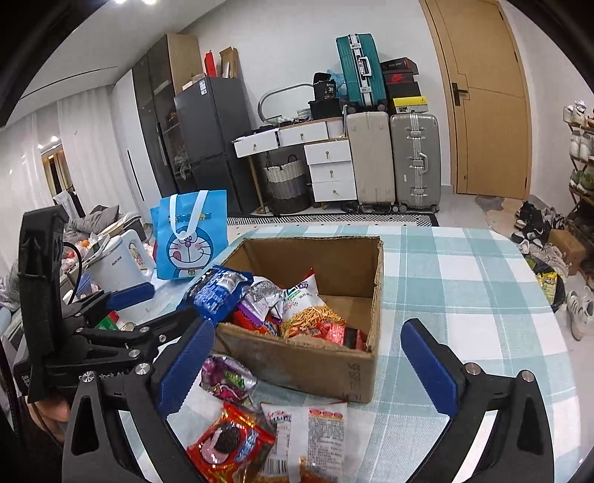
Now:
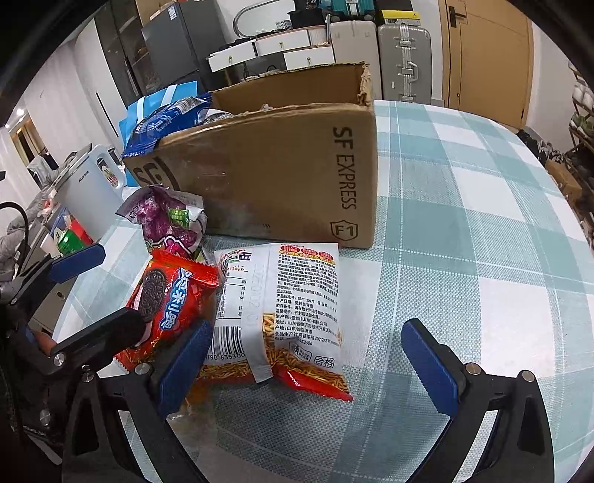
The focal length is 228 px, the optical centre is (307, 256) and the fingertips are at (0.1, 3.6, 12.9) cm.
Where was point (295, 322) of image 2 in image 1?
[318, 459]
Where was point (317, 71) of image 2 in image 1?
[340, 242]
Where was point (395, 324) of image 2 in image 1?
[379, 454]
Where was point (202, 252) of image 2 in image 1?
[248, 398]
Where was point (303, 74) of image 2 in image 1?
[327, 243]
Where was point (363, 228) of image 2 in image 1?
[364, 396]
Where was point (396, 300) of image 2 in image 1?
[383, 438]
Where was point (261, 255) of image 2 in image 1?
[297, 418]
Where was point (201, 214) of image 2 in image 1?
[253, 384]
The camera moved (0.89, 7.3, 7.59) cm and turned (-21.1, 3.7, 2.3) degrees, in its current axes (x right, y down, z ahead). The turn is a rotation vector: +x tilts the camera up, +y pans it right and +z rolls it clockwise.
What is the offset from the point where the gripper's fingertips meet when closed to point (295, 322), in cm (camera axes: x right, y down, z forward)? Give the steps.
In image 1: (318, 459)
Lens distortion: too large to triangulate
Depth by eye: about 9.4 cm
Right of the camera = (x - centre x) * depth / focal length = (295 - 307) * 9.4 / 228 = -0.5 cm
Down from the camera = (y - centre y) * depth / focal length = (322 - 256) * 9.4 / 228 = 2.7 cm
From the fingertips = (right, down, depth) - fingertips = (-0.5, 2.7, 9.4) - (0.1, 3.6, 12.9) = (-0.6, -0.9, -3.5) cm
Between the fingers? maybe
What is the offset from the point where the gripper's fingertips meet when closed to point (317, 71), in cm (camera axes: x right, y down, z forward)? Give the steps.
In image 1: (340, 242)
Lens distortion: too large to triangulate
Depth by eye: about 17.6 cm
Right of the camera: about 1.0 cm
Down from the camera: about -19.0 cm
From the fingertips = (right, down, depth) - fingertips = (1.0, -19.0, 17.6) - (0.1, 3.6, 12.9) = (0.9, -22.6, 4.7) cm
Between the fingers? no
